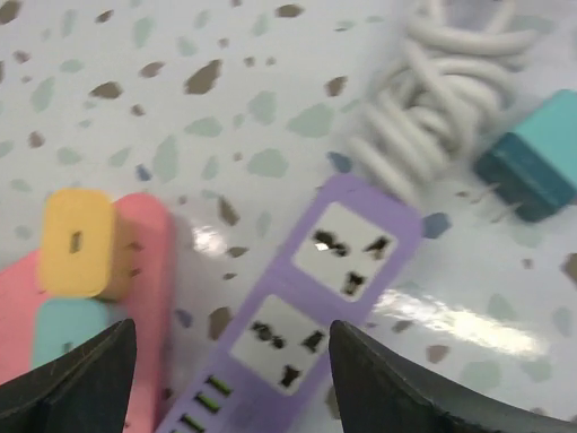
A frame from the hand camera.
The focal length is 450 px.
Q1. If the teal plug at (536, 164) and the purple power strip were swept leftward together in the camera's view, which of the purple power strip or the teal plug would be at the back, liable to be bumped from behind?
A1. The teal plug

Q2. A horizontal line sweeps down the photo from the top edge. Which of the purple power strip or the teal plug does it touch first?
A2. The teal plug

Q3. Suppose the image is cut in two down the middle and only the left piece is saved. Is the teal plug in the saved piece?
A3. No

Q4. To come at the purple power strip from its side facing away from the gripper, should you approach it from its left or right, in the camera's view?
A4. Right

